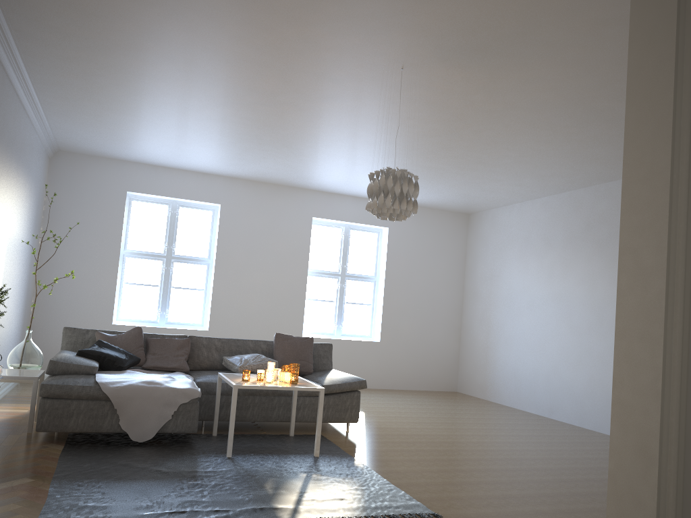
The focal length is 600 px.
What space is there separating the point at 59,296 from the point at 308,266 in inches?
131

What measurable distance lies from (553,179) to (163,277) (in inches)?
200

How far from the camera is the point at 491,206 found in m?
8.72

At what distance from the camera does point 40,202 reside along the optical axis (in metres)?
7.08

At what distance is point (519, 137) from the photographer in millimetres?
5440

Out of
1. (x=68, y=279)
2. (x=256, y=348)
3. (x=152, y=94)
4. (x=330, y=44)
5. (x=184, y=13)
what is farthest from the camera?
(x=68, y=279)

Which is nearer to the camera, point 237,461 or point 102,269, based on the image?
point 237,461

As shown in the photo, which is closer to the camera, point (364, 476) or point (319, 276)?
point (364, 476)

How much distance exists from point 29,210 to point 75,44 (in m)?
2.74

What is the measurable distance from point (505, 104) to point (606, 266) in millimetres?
2898

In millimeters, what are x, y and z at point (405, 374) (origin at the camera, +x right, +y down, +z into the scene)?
(907, 1596, 8986)

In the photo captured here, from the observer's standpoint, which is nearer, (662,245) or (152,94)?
(662,245)

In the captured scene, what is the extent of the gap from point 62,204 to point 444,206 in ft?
17.2

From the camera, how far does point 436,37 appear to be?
12.0 feet

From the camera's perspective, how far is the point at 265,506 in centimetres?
317

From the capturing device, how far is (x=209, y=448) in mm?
4352

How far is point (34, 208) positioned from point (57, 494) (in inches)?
174

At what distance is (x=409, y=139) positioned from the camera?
5.77 metres

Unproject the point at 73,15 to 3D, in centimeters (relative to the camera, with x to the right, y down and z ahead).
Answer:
(-171, -159, 375)

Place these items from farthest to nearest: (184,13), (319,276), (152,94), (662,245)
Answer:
(319,276)
(152,94)
(184,13)
(662,245)

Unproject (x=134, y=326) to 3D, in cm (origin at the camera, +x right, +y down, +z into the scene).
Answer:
(-270, 74, 766)

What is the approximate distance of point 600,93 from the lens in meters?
4.30

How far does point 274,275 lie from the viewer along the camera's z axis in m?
8.34
